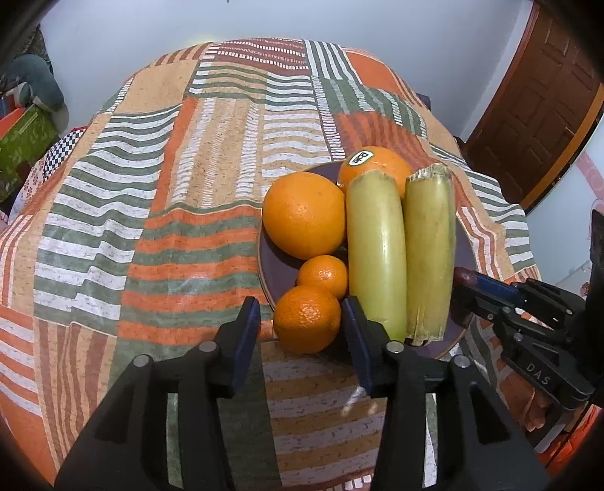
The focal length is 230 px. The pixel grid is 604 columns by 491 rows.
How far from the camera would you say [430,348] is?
5.32 inches

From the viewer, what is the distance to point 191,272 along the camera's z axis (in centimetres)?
15.6

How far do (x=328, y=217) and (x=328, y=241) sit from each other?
0.051 feet

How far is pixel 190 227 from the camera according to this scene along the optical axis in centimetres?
17.3

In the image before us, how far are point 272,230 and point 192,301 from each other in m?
0.075

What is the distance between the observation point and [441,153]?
1.163ft

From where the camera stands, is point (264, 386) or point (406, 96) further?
point (406, 96)

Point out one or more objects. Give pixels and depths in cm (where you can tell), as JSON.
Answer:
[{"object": "small mandarin", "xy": [323, 275], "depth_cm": 13.6}, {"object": "round table", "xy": [113, 246], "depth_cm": 14.8}, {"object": "dark round plate", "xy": [275, 264], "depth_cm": 16.0}, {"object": "brown door", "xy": [544, 113]}]

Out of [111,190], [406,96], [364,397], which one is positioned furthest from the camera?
[406,96]

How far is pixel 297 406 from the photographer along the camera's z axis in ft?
0.374

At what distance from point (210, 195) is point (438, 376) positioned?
0.208 meters

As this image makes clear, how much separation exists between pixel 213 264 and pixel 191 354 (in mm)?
97

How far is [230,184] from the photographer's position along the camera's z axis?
0.205m

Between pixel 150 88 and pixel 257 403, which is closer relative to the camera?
pixel 257 403

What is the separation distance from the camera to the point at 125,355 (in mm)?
109

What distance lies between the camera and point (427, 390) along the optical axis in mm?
62

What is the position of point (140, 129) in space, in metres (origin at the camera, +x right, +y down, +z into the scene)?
(-0.212, -0.149, 0.221)

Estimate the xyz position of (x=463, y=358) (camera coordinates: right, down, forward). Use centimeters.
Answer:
(5.9, 4.2, 6.3)
